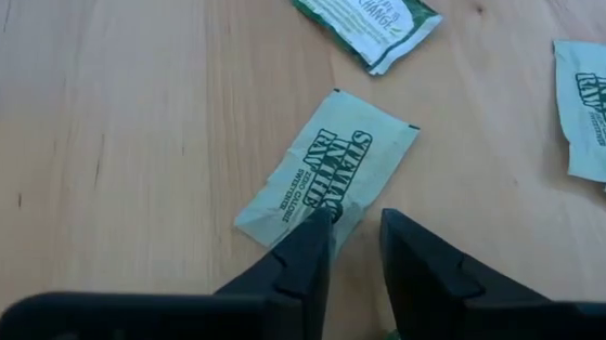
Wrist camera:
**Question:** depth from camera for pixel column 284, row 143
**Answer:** Estimated at 11.7 centimetres.

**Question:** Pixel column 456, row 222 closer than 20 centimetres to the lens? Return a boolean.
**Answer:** true

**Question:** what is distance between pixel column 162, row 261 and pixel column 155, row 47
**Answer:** Roughly 7.7 centimetres in a straight line.

